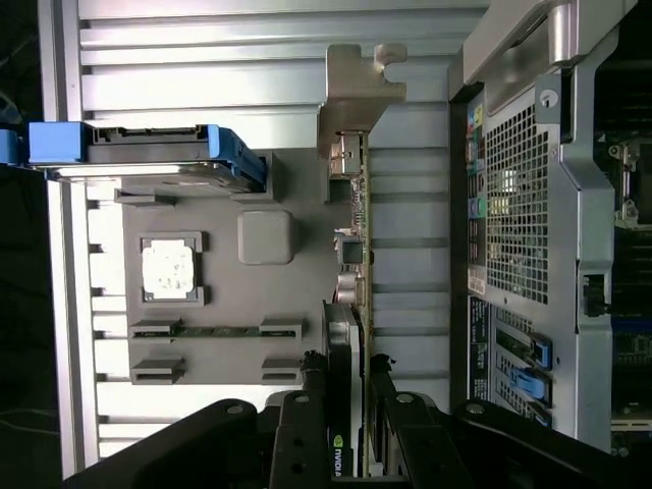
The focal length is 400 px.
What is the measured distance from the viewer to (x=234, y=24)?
1.145 feet

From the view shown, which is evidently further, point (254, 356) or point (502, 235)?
point (254, 356)

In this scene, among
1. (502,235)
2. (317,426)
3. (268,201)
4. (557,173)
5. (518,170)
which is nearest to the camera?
(317,426)

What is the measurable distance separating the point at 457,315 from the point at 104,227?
0.323 m

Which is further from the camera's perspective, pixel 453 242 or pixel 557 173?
pixel 453 242

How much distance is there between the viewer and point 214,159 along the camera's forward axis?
0.196 meters

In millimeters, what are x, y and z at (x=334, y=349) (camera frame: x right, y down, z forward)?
(3, 35, 140)

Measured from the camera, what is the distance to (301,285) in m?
0.353

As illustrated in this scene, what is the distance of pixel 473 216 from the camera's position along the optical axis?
1.059 ft

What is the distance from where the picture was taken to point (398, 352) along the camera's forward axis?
358mm

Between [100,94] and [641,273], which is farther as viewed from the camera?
[100,94]

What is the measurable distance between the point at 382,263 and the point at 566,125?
0.187 meters

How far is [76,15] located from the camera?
1.167 ft

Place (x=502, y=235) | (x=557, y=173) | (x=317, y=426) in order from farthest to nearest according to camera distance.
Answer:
(x=502, y=235) → (x=557, y=173) → (x=317, y=426)

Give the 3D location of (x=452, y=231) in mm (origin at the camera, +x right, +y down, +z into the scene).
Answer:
(107, -15, 335)

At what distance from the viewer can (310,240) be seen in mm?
351

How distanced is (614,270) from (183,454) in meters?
0.366

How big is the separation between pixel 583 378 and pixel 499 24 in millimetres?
196

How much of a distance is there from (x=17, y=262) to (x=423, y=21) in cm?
138.6

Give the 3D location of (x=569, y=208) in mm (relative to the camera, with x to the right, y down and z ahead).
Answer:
(117, -20, 189)

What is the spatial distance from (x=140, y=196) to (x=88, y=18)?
18.4 centimetres

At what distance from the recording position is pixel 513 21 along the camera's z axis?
0.692 ft

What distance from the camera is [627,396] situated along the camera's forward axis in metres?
0.334
